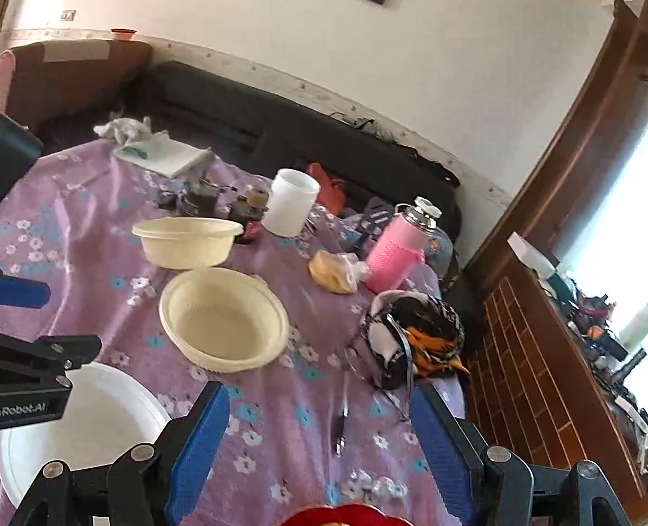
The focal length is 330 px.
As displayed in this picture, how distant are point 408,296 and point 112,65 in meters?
1.819

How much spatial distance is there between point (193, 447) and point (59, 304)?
1.122 feet

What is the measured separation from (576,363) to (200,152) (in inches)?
44.99

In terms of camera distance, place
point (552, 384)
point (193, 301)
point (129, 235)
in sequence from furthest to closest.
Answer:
1. point (552, 384)
2. point (129, 235)
3. point (193, 301)

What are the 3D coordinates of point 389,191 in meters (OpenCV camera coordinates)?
(0.322, -0.358, 1.604)

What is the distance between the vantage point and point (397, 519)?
8.87 inches

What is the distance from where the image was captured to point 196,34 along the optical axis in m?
1.504

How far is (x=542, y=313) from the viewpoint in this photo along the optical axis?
0.937m

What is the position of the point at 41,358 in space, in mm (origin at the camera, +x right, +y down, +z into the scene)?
(-127, 39, 104)

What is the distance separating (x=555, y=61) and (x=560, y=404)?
1.830m

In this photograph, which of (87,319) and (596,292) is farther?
(596,292)

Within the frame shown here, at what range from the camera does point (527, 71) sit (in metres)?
1.386

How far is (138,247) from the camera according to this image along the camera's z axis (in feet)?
1.393

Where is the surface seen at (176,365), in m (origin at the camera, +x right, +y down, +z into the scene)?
(-0.156, 0.106, 0.315)

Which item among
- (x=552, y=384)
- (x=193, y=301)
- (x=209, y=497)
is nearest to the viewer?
(x=209, y=497)

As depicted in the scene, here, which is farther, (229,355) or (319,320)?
(319,320)

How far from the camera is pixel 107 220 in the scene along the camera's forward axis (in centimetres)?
43.4

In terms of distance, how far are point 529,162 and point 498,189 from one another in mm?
273

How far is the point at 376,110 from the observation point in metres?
1.645

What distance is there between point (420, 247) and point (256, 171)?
1.175 meters

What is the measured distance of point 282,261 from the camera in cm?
54.3

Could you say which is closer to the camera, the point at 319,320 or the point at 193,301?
the point at 193,301

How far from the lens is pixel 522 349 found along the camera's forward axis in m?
0.949
